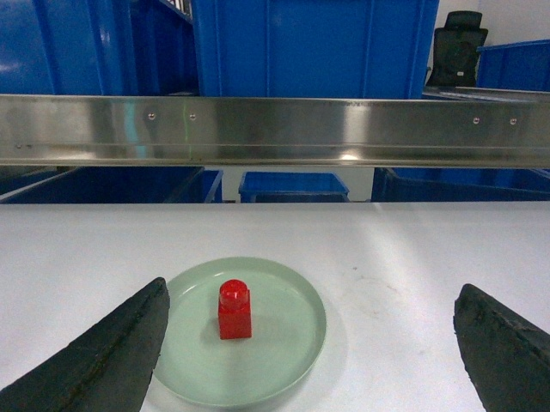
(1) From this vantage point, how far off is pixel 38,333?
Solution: The depth is 34.6 centimeters.
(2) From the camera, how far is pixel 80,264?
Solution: The depth is 44.1 centimeters.
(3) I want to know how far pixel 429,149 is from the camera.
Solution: Its depth is about 52.2 centimeters.
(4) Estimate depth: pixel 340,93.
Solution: Roughly 48.1 centimeters.
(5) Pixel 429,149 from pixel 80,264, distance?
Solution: About 51.8 centimeters.
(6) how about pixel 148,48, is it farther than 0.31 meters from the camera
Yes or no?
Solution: yes
